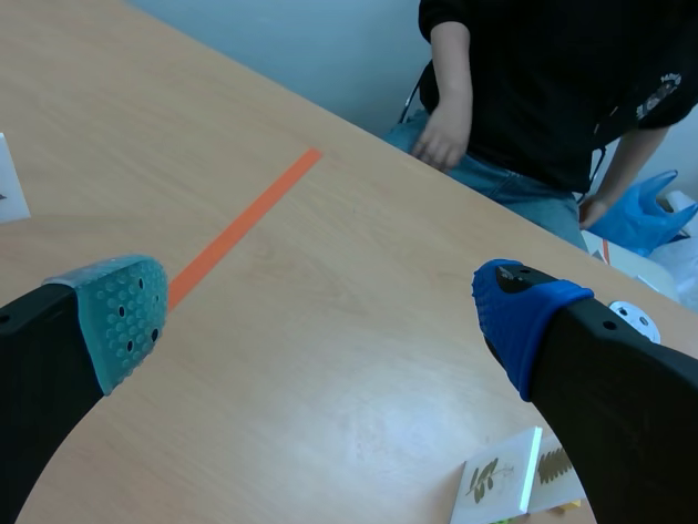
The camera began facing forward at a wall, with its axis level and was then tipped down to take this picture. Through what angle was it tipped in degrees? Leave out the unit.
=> 49
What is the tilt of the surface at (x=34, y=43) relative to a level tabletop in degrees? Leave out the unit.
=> 0
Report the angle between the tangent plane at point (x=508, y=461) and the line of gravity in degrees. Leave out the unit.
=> 4
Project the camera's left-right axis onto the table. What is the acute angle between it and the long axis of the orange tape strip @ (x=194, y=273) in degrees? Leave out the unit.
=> 64
